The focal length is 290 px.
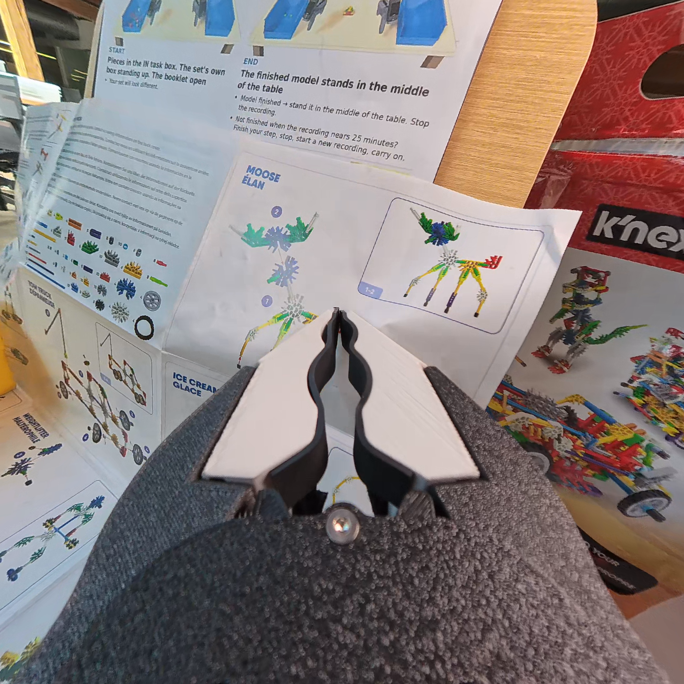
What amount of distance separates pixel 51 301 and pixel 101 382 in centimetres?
8.1

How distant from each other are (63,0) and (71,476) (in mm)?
8083

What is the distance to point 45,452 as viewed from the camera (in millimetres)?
256

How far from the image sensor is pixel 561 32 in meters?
0.126

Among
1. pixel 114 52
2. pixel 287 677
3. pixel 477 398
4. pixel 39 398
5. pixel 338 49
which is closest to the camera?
pixel 287 677

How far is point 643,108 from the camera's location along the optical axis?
0.148 m

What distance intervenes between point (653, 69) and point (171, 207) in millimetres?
272

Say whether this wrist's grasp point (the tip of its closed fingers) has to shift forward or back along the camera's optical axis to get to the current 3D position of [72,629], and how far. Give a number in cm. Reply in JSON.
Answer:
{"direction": "back", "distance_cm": 11.0}

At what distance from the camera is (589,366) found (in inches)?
7.58

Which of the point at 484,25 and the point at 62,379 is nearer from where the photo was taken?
the point at 484,25

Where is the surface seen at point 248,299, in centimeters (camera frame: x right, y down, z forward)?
(-5.3, -2.4, 16.2)

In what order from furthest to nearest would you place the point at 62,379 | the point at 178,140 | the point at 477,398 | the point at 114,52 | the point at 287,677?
the point at 62,379 → the point at 114,52 → the point at 178,140 → the point at 477,398 → the point at 287,677

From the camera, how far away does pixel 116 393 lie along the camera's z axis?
0.750ft

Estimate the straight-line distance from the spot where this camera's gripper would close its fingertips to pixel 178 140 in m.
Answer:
0.169

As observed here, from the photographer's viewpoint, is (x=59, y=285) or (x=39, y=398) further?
(x=39, y=398)

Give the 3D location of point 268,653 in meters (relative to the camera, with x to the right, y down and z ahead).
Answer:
(-0.010, 0.042, 0.038)

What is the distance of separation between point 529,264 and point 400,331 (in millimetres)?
60

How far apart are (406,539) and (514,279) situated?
11.3 cm

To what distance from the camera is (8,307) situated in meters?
0.276

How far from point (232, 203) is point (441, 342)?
146 millimetres

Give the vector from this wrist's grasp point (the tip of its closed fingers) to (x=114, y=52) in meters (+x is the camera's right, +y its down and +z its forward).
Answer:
(-0.171, -0.203, 0.063)

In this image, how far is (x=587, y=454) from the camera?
0.191m

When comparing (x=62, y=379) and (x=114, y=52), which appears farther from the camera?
(x=62, y=379)

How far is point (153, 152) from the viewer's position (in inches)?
7.61

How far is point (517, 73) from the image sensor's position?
5.15 inches

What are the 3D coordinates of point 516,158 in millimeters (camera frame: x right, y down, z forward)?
(81, -85, 133)

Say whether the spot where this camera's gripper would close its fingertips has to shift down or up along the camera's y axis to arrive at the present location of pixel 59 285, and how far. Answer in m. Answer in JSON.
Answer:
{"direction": "up", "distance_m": 0.030}
